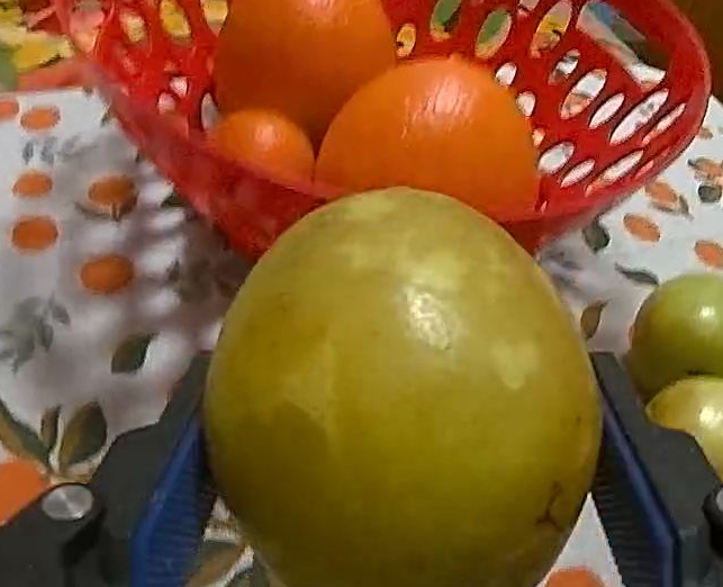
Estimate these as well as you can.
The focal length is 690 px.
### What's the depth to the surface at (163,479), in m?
0.089

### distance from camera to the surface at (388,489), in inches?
3.3

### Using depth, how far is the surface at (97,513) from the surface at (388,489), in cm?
3.7

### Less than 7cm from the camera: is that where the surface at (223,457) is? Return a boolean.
false

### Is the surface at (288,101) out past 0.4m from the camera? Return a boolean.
false

